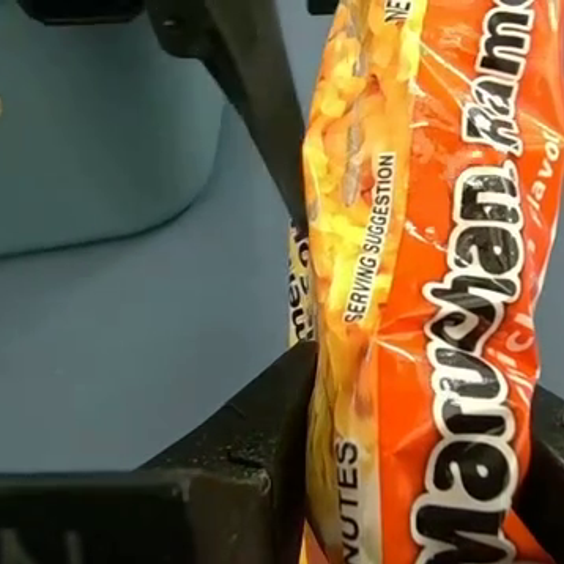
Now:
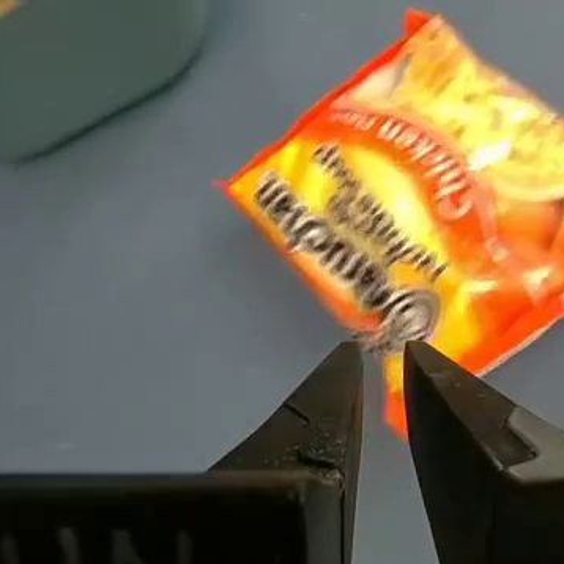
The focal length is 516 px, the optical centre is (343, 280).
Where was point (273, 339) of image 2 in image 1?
out of view
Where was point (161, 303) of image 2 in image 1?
out of view
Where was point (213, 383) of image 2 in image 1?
out of view
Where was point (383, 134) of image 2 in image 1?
hidden
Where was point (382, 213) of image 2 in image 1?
hidden
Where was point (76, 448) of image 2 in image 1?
out of view
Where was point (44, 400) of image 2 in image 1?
out of view
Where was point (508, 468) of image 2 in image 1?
on the gripper
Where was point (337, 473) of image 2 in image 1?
on the gripper
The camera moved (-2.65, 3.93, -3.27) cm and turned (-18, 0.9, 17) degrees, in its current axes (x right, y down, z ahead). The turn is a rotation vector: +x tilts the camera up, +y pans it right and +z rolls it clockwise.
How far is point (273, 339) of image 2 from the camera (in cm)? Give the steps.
In image 1: out of view, so can't triangulate
Estimated depth ≈ 20.5 cm
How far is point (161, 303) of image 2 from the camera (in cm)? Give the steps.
In image 1: out of view, so can't triangulate
Estimated depth ≈ 22.7 cm
